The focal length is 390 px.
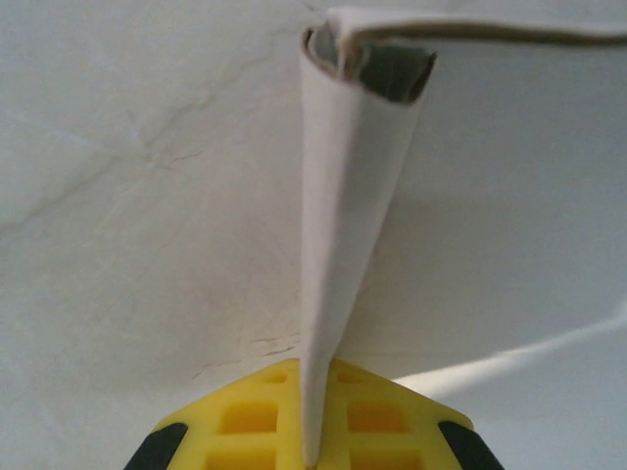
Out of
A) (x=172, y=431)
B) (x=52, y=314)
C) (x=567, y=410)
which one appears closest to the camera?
(x=172, y=431)

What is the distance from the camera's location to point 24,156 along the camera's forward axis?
0.363ft

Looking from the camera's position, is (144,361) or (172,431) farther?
(144,361)

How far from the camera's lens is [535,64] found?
128 mm

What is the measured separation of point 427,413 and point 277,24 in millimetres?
117

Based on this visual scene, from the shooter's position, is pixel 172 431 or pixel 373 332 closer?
pixel 172 431

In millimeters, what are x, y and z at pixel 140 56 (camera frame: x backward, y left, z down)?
(-116, 51, -55)

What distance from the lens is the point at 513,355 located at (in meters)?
0.13

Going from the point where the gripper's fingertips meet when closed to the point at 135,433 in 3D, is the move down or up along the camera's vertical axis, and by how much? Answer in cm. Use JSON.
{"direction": "down", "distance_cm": 2.3}

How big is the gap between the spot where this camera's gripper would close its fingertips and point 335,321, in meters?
0.03

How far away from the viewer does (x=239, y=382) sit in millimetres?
77

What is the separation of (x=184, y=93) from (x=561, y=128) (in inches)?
4.87

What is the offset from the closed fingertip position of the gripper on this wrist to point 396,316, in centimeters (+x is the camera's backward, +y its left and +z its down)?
(-2.9, -2.7, -1.0)

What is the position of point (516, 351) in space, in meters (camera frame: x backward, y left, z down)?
(-0.126, -0.069, 0.038)

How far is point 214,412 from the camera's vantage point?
0.07 meters

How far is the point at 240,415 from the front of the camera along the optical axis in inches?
2.79

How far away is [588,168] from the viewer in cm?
12.9

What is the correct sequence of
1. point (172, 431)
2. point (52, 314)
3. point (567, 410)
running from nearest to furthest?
point (172, 431) < point (52, 314) < point (567, 410)

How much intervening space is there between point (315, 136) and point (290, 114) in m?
0.01

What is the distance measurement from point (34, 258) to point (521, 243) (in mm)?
151

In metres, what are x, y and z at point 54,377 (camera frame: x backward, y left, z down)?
(-0.110, 0.073, 0.041)

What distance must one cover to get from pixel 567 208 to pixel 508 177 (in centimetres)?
2.3

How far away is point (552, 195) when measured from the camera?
12.8cm

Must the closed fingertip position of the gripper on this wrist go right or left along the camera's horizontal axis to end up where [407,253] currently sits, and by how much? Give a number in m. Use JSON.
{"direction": "right", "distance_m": 0.031}

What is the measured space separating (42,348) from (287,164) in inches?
3.53

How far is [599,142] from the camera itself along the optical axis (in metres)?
0.13
